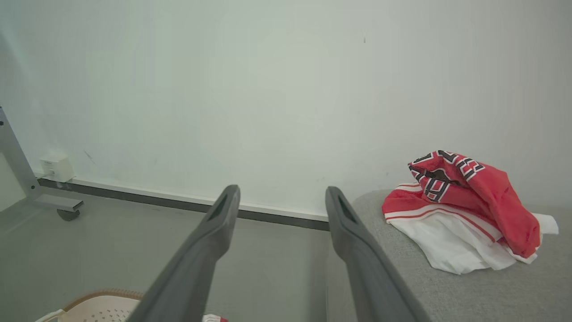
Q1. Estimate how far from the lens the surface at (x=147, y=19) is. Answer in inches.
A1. 21.2

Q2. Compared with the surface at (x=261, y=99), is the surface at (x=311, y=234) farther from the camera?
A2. yes

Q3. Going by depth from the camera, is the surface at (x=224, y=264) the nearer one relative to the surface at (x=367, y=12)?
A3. no

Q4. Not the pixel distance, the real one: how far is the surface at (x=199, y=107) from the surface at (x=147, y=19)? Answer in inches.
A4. 9.6

